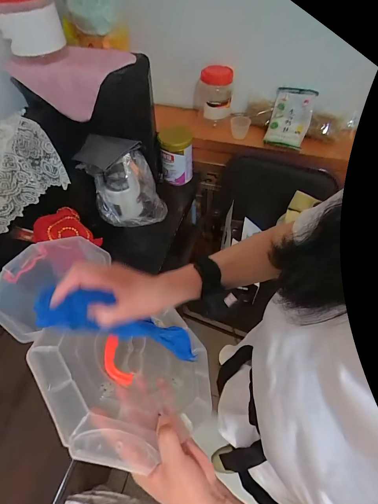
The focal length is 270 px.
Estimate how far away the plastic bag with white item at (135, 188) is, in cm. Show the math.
Edges: (127, 153), (158, 222)
True span ≈ 26.1 cm
Span in pixels = √((158 − 127)² + (222 − 153)²) = 76 px
Distance = focal length × true span ÷ span in pixels = 270 × 26.1 ÷ 76 = 92.7 cm
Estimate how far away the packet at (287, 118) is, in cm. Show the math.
Edges: (299, 88), (282, 146)
True span ≈ 24.0 cm
Span in pixels = √((299 − 282)² + (146 − 88)²) = 60 px
Distance = focal length × true span ÷ span in pixels = 270 × 24.0 ÷ 60 = 108.0 cm
